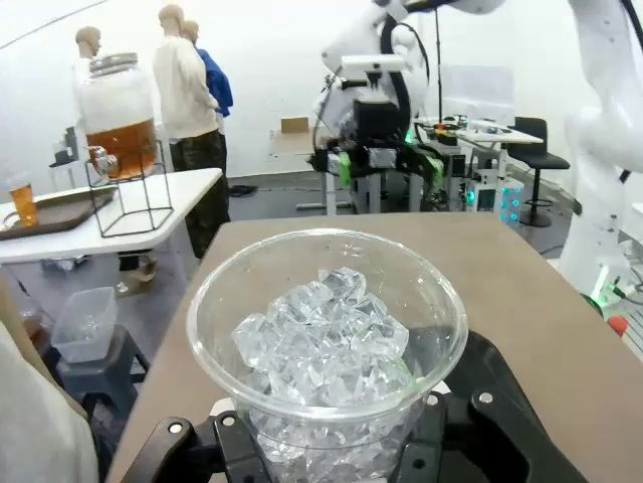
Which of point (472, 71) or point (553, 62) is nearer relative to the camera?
point (472, 71)

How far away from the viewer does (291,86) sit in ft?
10.223

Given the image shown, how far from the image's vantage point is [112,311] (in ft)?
3.546

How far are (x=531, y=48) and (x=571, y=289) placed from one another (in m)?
3.663

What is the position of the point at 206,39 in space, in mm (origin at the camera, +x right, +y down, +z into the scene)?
(-1155, -2068, 2794)

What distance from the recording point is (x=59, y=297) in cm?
189.3

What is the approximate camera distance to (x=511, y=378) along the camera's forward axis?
0.320 m

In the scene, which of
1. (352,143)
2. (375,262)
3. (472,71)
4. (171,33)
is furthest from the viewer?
(472,71)

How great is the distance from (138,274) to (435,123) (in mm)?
2211

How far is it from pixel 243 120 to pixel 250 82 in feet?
1.249

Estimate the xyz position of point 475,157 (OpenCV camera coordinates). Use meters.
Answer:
(0.952, -0.688, 2.184)

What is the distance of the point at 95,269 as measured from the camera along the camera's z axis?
219.4 cm

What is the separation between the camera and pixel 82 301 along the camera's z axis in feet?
3.629

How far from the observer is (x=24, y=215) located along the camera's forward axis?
2.399 ft

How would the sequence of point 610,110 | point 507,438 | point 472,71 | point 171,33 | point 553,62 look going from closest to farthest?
point 507,438 < point 610,110 < point 171,33 < point 472,71 < point 553,62

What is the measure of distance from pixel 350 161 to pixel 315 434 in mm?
295

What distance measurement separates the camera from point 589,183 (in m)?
0.559

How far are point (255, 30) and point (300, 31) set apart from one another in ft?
1.370

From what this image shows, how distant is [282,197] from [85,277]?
1894 millimetres

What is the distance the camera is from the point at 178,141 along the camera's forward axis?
6.023 ft

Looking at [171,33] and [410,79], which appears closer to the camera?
[410,79]

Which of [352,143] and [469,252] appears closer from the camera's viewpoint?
[352,143]

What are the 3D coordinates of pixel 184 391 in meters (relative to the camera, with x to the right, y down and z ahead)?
(-0.149, 0.132, 0.334)
